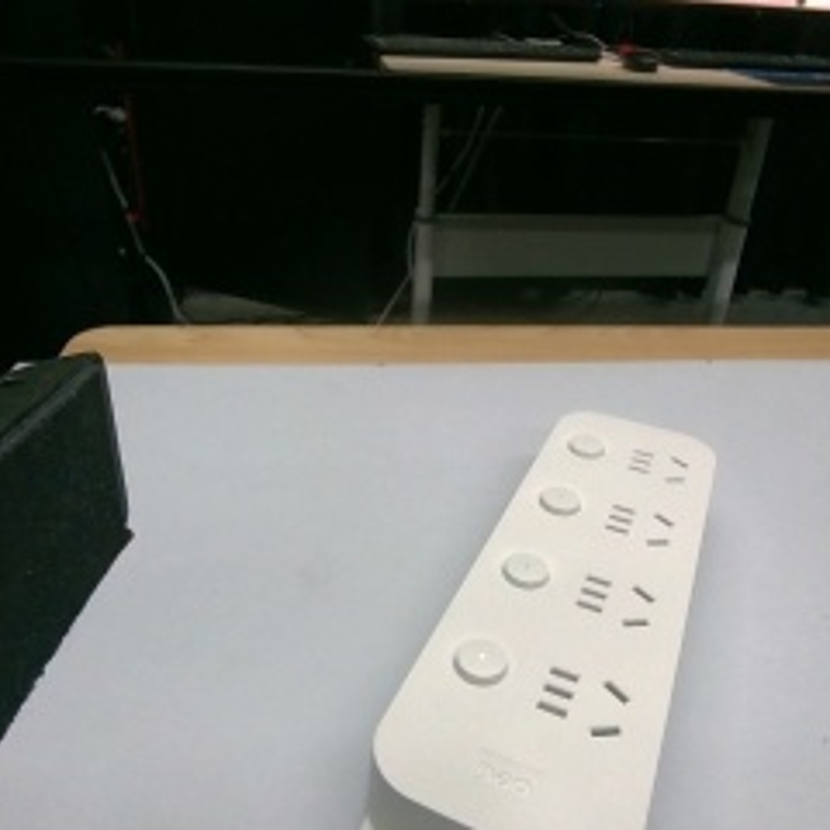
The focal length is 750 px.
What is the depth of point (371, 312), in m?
2.007
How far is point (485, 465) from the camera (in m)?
0.357
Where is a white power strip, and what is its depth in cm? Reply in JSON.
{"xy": [517, 741], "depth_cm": 19.1}
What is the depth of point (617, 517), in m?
0.276
